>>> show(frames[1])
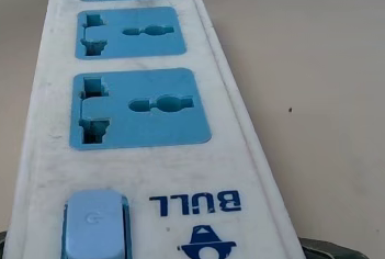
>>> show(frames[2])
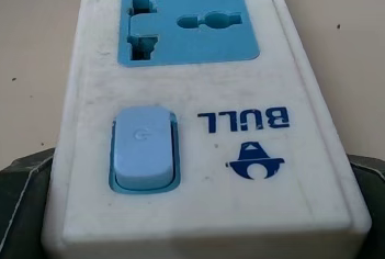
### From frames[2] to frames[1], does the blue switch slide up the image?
no

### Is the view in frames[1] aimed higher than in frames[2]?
yes

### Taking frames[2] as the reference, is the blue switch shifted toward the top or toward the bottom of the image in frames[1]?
toward the bottom

